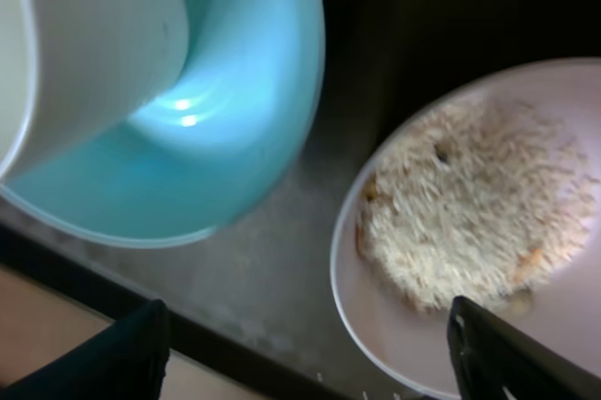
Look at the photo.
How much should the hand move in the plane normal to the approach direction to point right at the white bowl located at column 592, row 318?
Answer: 4.8 inches right and 1.4 inches down
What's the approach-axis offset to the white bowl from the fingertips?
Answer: ~1.8 inches
